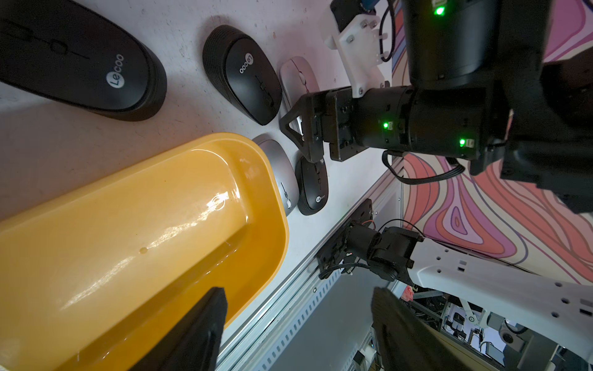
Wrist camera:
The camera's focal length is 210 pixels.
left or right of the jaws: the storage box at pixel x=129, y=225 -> left
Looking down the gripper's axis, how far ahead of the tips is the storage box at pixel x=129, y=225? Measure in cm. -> 8.5
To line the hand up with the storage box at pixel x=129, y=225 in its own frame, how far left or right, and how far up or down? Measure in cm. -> 14.8 left and 2.6 down
